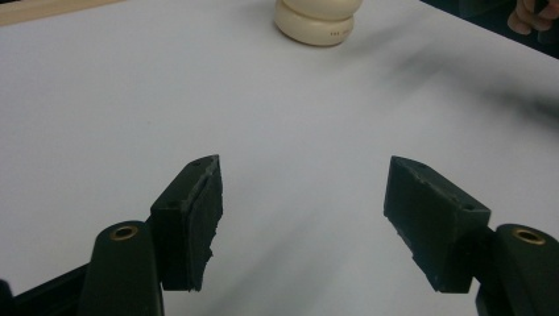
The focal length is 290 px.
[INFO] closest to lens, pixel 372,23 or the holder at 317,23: holder at 317,23
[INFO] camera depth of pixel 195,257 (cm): 7.5
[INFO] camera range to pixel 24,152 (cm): 19.5
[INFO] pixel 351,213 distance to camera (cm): 20.5
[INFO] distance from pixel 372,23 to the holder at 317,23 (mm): 142
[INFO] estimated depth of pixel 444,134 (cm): 28.0
